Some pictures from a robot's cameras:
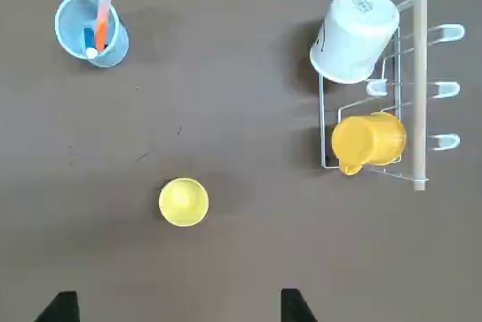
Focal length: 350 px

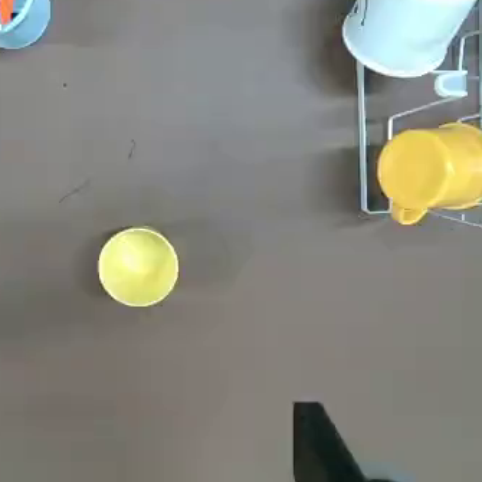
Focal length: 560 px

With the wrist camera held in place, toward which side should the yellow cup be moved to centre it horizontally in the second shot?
right

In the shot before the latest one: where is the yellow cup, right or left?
right

